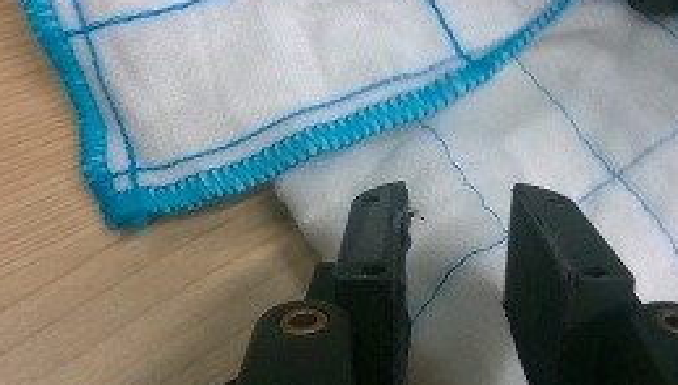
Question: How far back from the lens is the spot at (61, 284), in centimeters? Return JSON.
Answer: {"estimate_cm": 12.4}

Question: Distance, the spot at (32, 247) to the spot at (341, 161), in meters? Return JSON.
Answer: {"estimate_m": 0.068}

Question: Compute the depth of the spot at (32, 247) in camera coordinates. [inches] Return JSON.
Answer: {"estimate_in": 5.0}

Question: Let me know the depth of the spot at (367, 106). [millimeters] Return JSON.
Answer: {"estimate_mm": 137}

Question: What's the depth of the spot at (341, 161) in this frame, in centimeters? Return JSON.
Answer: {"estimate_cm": 13.0}

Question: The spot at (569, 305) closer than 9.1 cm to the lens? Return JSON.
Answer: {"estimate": true}

